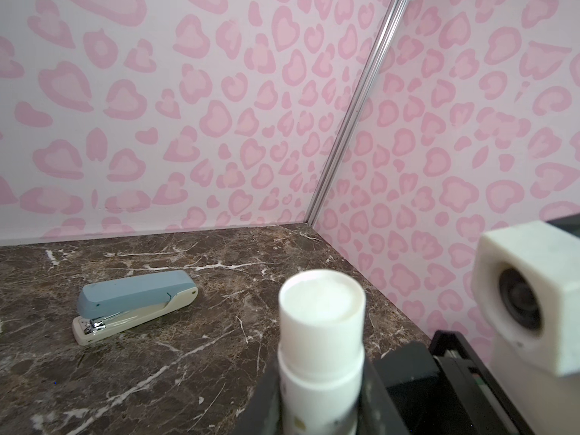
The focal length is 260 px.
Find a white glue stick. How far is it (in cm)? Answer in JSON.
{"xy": [320, 342], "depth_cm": 6.2}
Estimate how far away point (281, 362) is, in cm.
7.1
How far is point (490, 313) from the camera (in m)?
0.095
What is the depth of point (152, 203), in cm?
54.9
